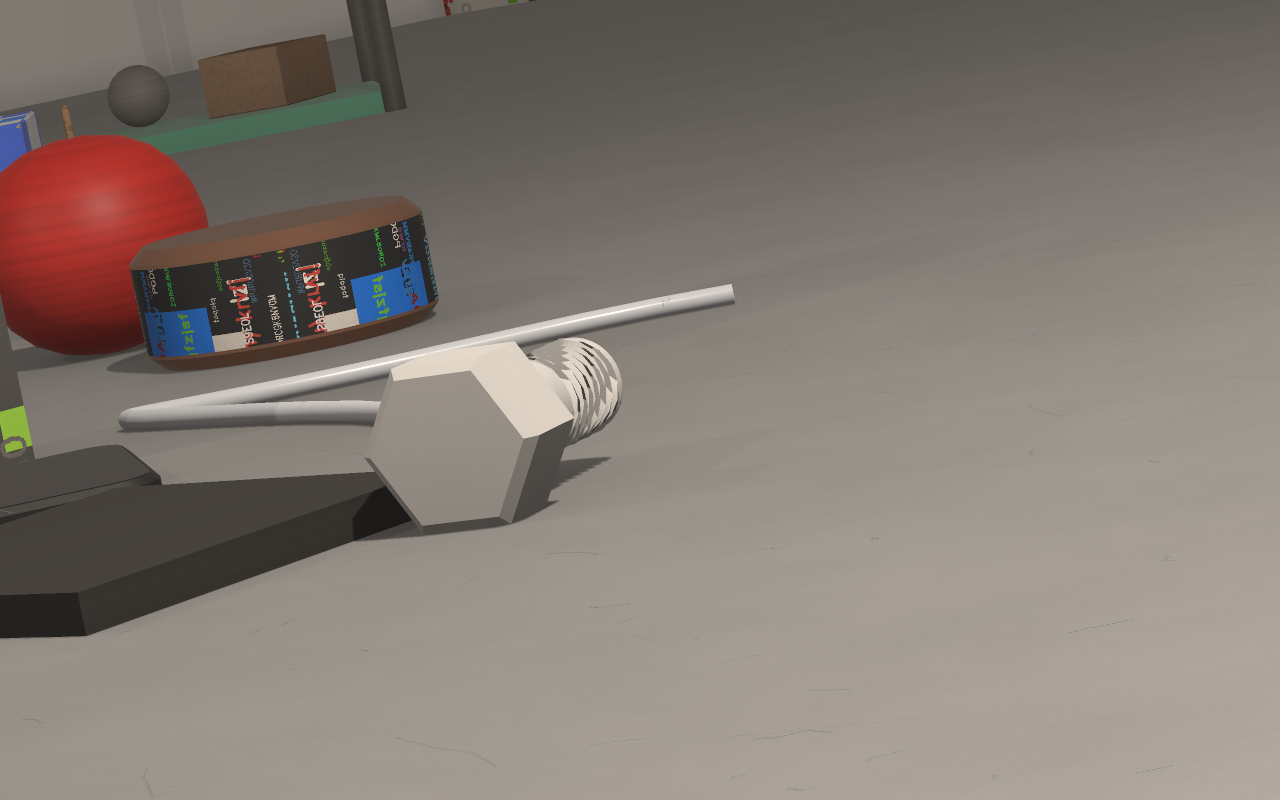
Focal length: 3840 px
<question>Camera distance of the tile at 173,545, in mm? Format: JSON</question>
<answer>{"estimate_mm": 697}</answer>
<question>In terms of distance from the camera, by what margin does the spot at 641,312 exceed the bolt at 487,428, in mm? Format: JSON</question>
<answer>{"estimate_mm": 293}</answer>
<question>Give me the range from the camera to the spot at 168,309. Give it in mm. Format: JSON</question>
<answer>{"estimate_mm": 1076}</answer>
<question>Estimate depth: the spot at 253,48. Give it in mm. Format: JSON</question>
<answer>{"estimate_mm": 2592}</answer>
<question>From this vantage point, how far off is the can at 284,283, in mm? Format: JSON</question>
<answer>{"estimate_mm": 1062}</answer>
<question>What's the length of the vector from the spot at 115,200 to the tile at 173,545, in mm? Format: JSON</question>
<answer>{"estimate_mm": 465}</answer>
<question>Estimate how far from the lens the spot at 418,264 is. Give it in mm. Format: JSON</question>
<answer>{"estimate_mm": 1089}</answer>
